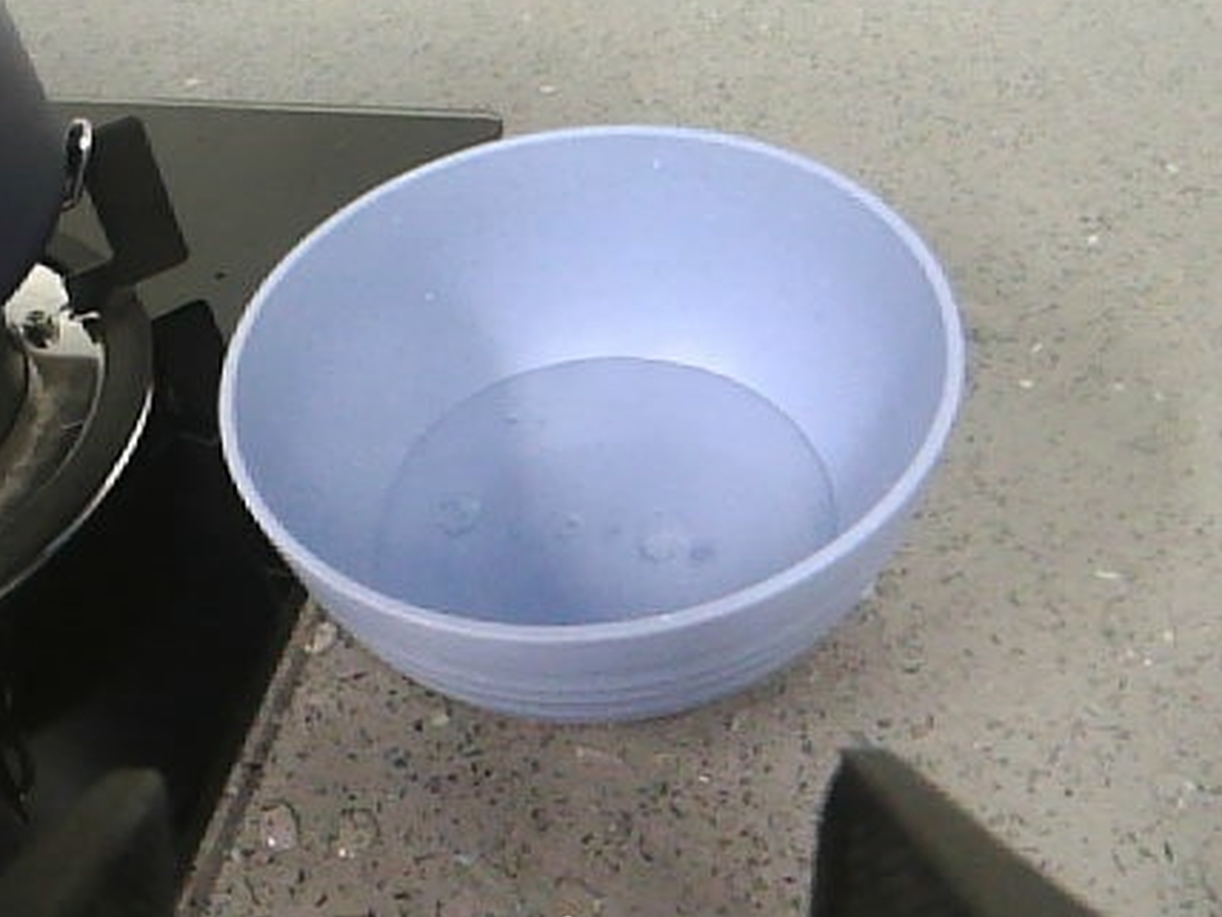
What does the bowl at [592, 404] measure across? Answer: 13.8 centimeters
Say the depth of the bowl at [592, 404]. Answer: 34.7 centimeters
